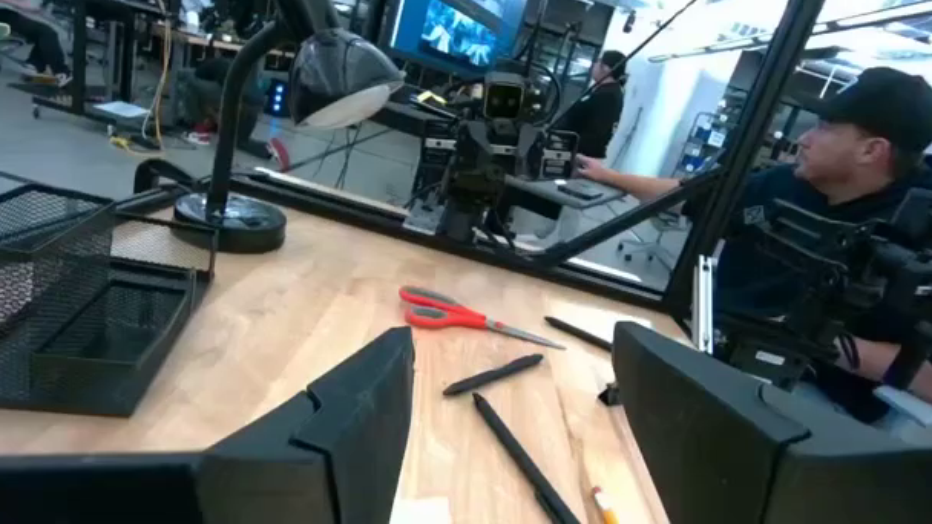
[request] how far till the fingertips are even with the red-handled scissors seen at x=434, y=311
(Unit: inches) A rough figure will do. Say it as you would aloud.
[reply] Sixteen inches
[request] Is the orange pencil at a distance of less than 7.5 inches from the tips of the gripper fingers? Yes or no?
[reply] No
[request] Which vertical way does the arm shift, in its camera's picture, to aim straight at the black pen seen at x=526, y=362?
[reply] Down
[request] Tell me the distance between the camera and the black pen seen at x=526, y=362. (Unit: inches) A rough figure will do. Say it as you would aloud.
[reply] Nineteen inches
